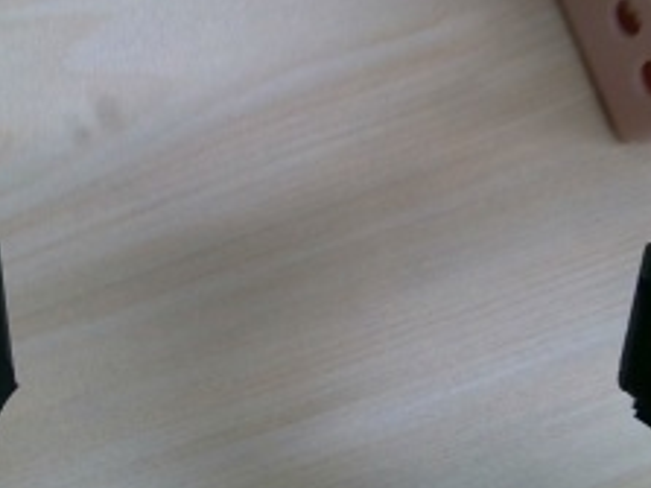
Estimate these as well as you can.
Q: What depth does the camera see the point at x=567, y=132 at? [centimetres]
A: Around 17.1 cm
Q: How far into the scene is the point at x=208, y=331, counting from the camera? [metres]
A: Around 0.155 m
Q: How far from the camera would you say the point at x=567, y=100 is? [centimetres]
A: Around 17.1 cm
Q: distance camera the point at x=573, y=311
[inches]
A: Around 6.7 in
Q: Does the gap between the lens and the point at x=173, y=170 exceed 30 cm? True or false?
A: False
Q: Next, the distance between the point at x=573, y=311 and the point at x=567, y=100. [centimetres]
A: Around 5.4 cm
